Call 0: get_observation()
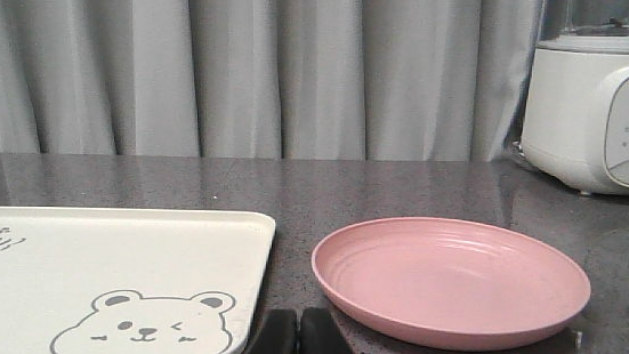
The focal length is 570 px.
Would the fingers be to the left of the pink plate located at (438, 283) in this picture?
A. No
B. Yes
B.
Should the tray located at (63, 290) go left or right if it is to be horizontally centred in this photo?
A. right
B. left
A.
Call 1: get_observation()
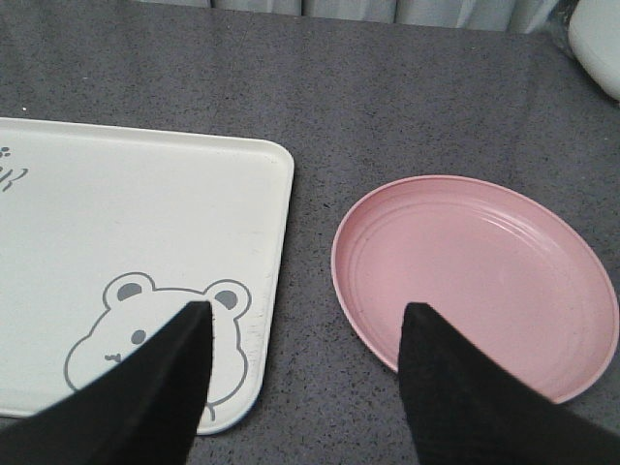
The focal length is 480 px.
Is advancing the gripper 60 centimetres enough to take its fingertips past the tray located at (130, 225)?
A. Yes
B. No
A.
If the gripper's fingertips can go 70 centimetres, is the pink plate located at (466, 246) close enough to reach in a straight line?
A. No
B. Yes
B.
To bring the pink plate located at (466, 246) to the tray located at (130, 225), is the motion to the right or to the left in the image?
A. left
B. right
A.
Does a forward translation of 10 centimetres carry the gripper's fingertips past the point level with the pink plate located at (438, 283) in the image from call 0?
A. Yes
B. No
B.
